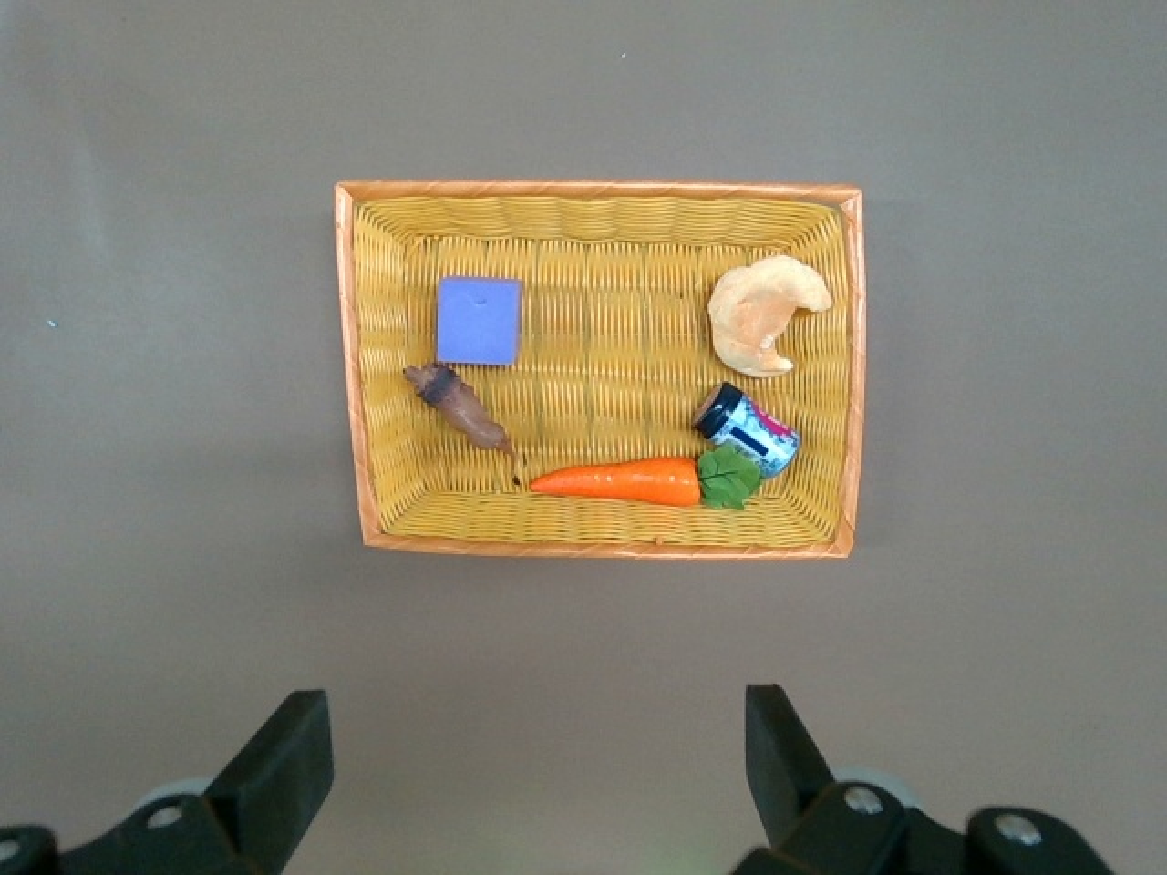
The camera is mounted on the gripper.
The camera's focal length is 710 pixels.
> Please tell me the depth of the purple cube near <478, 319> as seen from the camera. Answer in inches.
21.1 inches
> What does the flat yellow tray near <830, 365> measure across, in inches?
15.4 inches
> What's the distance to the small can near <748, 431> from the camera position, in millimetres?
559 millimetres
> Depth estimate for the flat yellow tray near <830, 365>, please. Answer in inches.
21.9 inches
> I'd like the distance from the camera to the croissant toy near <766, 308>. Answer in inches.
21.2 inches
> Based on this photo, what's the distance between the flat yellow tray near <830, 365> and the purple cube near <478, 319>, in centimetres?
27.7 centimetres
